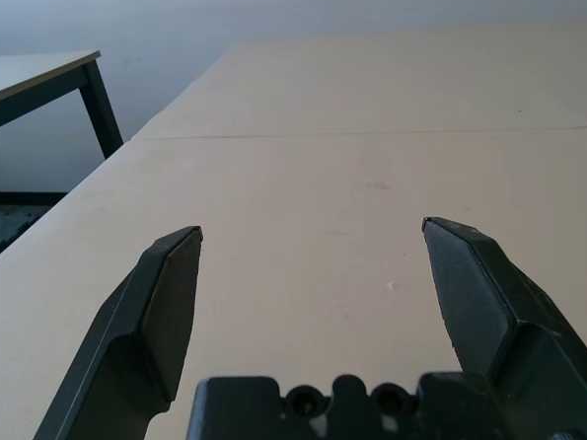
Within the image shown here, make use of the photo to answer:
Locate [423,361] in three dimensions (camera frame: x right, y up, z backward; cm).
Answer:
(6.0, -6.5, -17.9)

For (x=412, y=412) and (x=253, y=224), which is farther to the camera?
(x=253, y=224)

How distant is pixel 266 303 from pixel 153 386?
0.131 metres

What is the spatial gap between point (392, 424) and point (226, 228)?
234 mm

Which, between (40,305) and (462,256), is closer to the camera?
(462,256)

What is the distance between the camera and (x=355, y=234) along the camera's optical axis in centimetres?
26.7

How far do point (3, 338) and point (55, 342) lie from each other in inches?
1.22

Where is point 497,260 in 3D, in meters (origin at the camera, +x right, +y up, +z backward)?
(0.048, -0.010, -0.093)

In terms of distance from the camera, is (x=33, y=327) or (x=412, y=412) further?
(x=33, y=327)

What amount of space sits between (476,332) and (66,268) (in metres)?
0.246

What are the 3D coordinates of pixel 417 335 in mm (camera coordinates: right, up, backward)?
(61, -57, -191)

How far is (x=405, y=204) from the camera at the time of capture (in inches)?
11.69

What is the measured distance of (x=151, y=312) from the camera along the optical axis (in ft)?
0.273

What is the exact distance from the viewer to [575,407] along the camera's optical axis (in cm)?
6.7

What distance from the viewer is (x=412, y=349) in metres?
0.185

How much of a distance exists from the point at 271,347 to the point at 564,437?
0.458 feet

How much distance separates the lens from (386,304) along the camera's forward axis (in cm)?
21.0

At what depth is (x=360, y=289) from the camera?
0.221m

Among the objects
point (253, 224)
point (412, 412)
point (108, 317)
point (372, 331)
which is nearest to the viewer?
point (412, 412)

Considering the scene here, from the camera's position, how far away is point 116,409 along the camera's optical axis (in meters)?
0.075

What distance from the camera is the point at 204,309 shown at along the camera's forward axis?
8.37 inches

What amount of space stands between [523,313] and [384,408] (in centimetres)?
3.8

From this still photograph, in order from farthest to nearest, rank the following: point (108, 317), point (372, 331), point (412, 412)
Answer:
point (372, 331), point (108, 317), point (412, 412)
